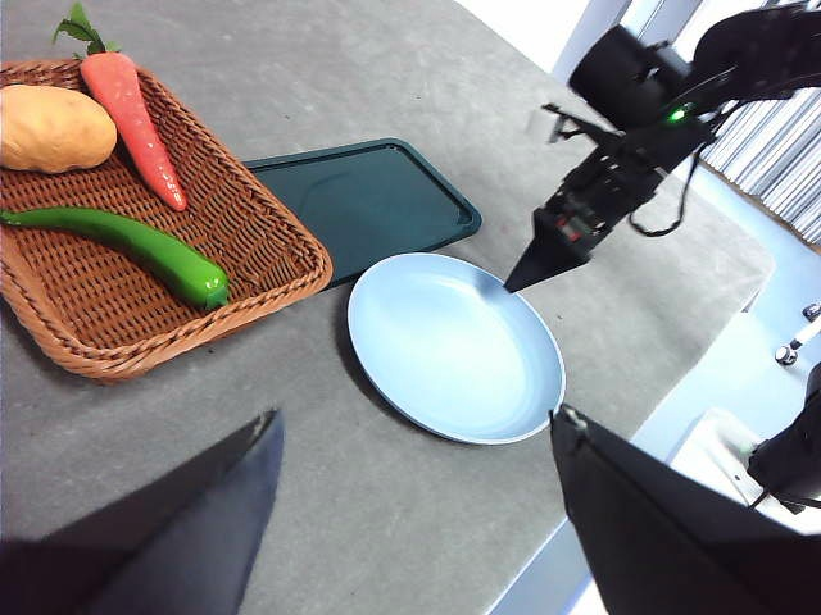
what's the forward distance to the pepper located at (130, 242) from the fingertips along the gripper's pointing direction
Roughly is fine.
Answer:
11 inches
does the gripper need to shift left to line up with the red-orange fruit located at (135, 117)
Answer:
yep
How close are the fingertips to the wicker basket located at (263, 296), distance-wise? Roughly is fine.
Answer:
11 inches
Tell me whether the pepper located at (130, 242) is left or right of the end effector.
Answer:
left
